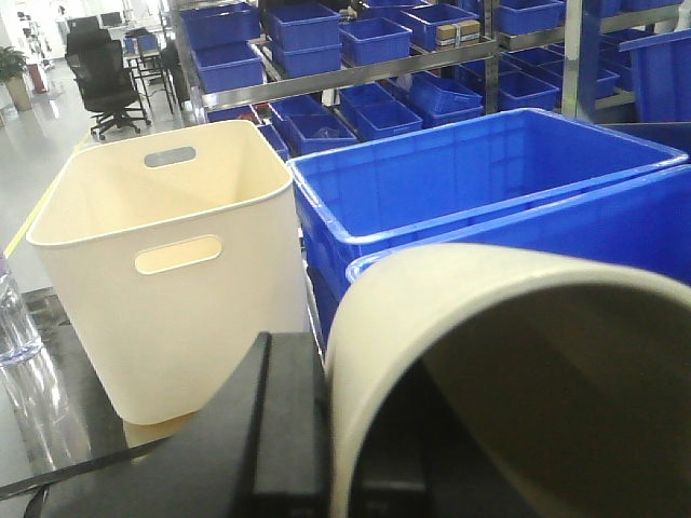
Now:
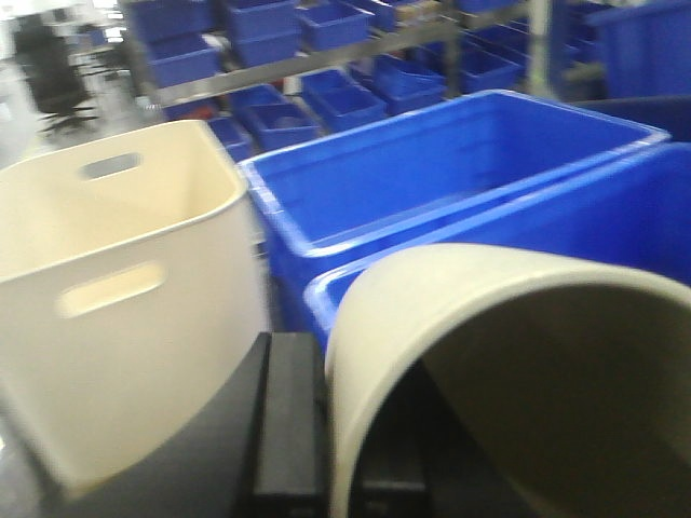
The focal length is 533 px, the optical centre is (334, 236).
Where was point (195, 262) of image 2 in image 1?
[247, 240]
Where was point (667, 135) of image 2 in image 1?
[688, 156]
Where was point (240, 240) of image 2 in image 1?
[287, 224]
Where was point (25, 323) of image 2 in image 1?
[101, 280]
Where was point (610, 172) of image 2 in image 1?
[629, 185]
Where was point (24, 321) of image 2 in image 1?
[100, 278]
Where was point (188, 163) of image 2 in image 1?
[238, 159]
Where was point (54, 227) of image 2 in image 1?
[115, 208]
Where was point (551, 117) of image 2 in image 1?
[580, 135]
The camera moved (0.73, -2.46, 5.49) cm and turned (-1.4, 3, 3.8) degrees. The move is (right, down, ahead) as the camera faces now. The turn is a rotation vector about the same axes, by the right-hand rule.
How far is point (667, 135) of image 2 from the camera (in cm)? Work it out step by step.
Same point in image 1: (688, 156)
Lens distortion: small
Without the rotation = (688, 156) rotated by (1.4, -3, -3.8) degrees = (644, 124)
Parallax in x = 644 - 667 = -23 px
Pixels from centre = 644 - 334 = 310 px
Depth = (focal length · move right - pixels from centre · move ahead) / parallax = (533 · 0.73 - 310 · 5.49) / (-23) = (389.09 - 1701.9) / (-23) = -1312.81 / (-23) = 57.1 cm
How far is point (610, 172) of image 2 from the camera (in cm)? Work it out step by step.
Same point in image 1: (629, 185)
Lens distortion: small
Without the rotation = (629, 185) rotated by (1.4, -3, -3.8) degrees = (590, 155)
Parallax in x = 590 - 610 = -20 px
Pixels from centre = 590 - 334 = 256 px
Depth = (focal length · move right - pixels from centre · move ahead) / parallax = (533 · 0.73 - 256 · 5.49) / (-20) = (389.09 - 1405.44) / (-20) = -1016.35 / (-20) = 50.8 cm
